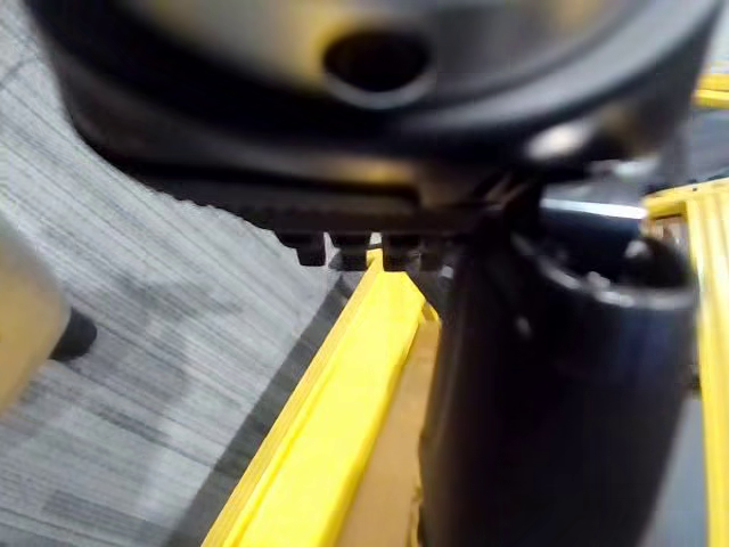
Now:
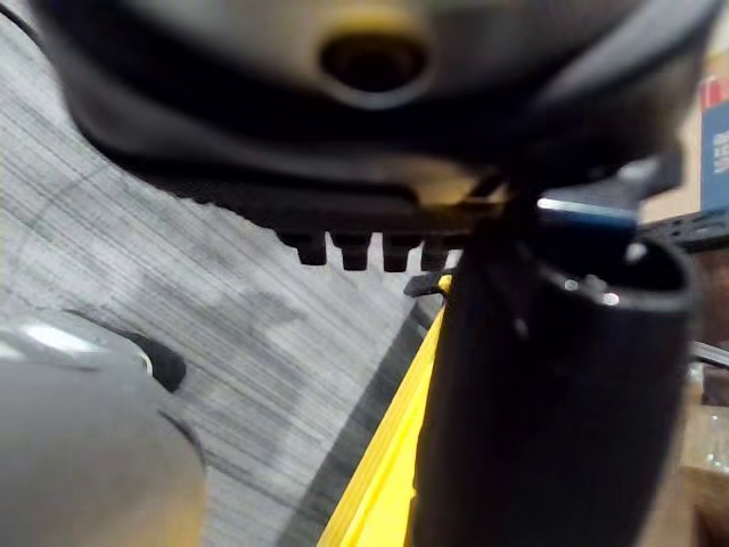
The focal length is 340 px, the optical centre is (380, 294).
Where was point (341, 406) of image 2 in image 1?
[263, 371]
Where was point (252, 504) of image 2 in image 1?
[169, 464]
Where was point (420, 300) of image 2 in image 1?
[345, 274]
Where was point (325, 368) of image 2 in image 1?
[247, 335]
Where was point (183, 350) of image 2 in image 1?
[94, 313]
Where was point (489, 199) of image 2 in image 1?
on the gripper
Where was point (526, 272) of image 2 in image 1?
on the gripper
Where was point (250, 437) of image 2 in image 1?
[166, 400]
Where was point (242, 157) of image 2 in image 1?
on the gripper
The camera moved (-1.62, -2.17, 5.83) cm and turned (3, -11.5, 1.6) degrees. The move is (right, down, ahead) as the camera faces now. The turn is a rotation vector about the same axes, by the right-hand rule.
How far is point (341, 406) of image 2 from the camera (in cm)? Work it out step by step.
Same point in image 1: (263, 371)
Lens distortion: small
Corrected for the turn = (263, 371) rotated by (-3, 11.5, -1.6) degrees = (337, 388)
Disparity in y = 388 − 406 = -18 px
Pixels from centre = 388 − 294 = 94 px
Depth = (focal length × move down − pixels from centre × move ahead) ÷ disparity = (340 × (-2.17) − 94 × 5.83) ÷ (-18) = (-737.8 − 548.02) ÷ (-18) = -1285.82 ÷ (-18) = 71.4 cm
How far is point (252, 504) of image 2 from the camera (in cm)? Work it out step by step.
Same point in image 1: (169, 464)
Lens distortion: small
Corrected for the turn = (169, 464) rotated by (-3, 11.5, -1.6) degrees = (254, 474)
Disparity in y = 474 − 504 = -30 px
Pixels from centre = 474 − 294 = 180 px
Depth = (focal length × move down − pixels from centre × move ahead) ÷ disparity = (340 × (-2.17) − 180 × 5.83) ÷ (-30) = (-737.8 − 1049.4) ÷ (-30) = -1787.2 ÷ (-30) = 59.6 cm
